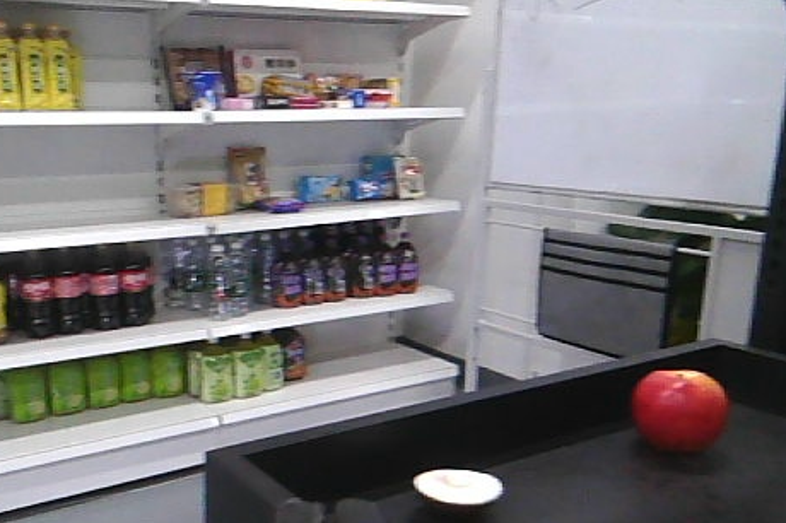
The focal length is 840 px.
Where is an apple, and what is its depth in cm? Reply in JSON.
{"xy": [680, 409], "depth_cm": 87.9}
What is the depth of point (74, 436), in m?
2.404
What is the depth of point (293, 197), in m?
2.906
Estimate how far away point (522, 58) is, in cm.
232.9
